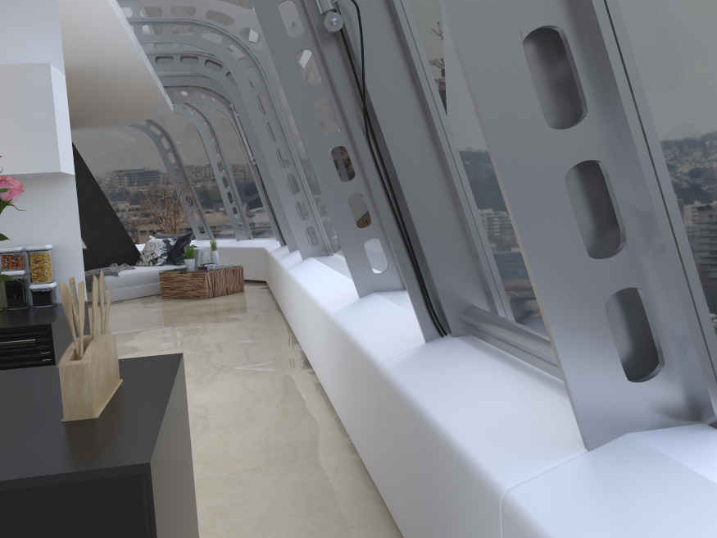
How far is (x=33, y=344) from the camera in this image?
10.1ft

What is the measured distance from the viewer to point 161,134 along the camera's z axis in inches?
555

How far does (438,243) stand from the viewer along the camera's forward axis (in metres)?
2.83

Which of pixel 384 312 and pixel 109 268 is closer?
pixel 384 312

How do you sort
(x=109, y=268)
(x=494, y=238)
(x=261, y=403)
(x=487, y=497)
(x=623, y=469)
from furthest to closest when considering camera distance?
(x=109, y=268) > (x=261, y=403) > (x=494, y=238) > (x=487, y=497) > (x=623, y=469)

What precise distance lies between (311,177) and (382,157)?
425 centimetres

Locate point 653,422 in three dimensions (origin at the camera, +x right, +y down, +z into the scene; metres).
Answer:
(0.67, 0.35, 1.64)

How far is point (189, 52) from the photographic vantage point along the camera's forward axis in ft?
29.2

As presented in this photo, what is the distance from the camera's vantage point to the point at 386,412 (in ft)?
9.18

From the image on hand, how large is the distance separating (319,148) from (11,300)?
6.12 ft

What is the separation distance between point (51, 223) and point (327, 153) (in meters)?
1.58

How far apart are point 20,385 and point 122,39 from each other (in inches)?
215

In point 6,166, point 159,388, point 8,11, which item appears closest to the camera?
point 159,388

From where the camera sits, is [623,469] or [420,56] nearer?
[623,469]

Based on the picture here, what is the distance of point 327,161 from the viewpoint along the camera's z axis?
4.34 m

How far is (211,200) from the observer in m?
14.0

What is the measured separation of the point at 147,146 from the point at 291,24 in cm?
972

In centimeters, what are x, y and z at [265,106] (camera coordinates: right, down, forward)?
(-113, -197, 882)

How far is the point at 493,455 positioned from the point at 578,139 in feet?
2.56

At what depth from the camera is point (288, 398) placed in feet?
16.1

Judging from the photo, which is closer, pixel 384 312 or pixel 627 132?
pixel 627 132

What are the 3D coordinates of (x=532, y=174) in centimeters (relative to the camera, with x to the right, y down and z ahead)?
(37, -20, 154)

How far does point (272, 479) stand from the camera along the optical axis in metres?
3.47
